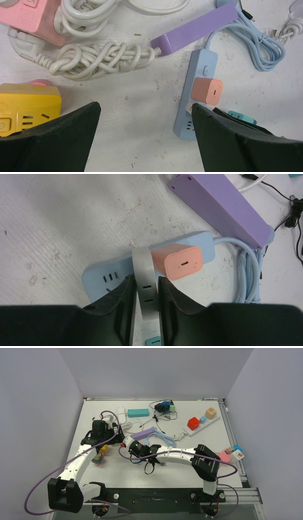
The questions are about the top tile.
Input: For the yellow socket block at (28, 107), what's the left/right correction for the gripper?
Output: left: 4.5 in
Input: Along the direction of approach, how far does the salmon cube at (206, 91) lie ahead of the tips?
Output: around 2.8 in
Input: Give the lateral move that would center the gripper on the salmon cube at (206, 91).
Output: right: 3.7 in
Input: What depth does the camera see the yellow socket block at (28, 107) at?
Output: around 5.8 in
